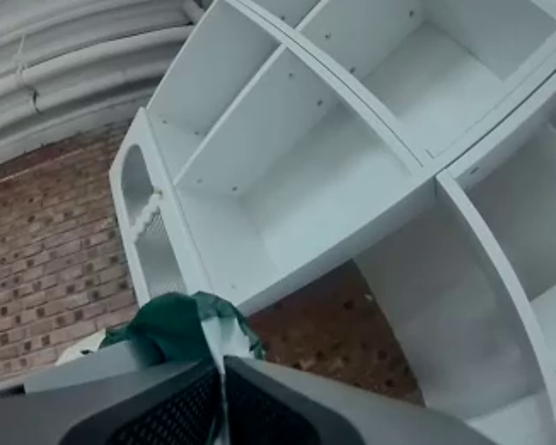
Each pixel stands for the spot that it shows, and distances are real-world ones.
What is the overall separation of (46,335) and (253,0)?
1.29 m

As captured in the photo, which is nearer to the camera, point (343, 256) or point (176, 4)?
point (343, 256)

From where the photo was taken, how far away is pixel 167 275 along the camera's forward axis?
593 millimetres

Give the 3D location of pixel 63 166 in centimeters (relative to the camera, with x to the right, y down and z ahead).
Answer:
(-109.2, -31.0, 103.5)

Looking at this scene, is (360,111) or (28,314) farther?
(28,314)

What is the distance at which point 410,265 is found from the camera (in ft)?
2.88

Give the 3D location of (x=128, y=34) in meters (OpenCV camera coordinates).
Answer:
(-0.817, -1.130, 1.158)

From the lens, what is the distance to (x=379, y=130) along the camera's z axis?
1.057 feet

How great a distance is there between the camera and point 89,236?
90.5 centimetres

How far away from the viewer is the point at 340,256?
18.03 inches

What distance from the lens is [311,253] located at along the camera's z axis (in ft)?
1.23

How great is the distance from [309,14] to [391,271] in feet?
2.81

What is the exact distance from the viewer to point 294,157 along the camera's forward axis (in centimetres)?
66.3

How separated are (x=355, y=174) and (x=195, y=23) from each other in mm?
1262

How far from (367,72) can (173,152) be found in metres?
0.52

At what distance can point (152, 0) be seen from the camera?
3.557 feet

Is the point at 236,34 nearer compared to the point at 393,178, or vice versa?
the point at 393,178

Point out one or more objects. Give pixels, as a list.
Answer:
- green pack (178,324)
